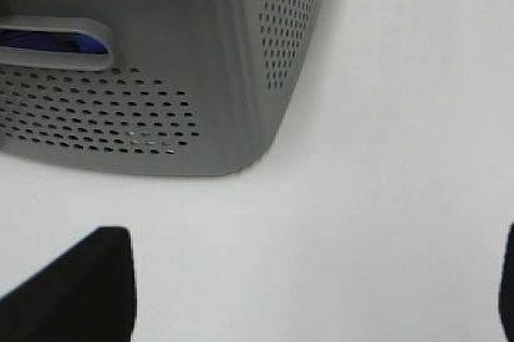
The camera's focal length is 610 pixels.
Query: side-to-side offset of the grey perforated basket @ x=204, y=29 from fingertips
Report lengths in centimetres. A rough figure will do.
Result: Left: 5 cm
Query: Is the gripper going to be short of the grey perforated basket @ x=204, y=29 even after moving 47 cm in the direction it points? Write 1 for yes and 0 for no.
Result: 0
